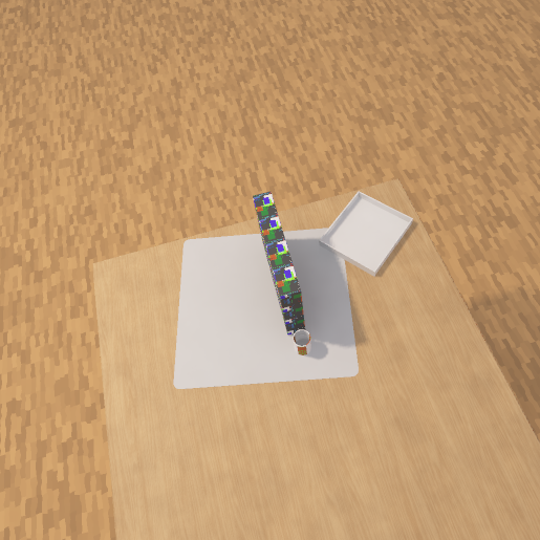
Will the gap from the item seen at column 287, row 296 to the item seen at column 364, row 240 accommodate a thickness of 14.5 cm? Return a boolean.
false
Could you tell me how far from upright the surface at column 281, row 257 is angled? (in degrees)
90
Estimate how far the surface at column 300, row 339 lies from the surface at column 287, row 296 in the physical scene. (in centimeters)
16.6
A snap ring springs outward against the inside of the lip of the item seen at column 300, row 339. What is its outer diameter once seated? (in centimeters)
3.1
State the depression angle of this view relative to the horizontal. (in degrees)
60
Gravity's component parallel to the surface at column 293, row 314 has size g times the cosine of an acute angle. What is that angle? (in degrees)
0
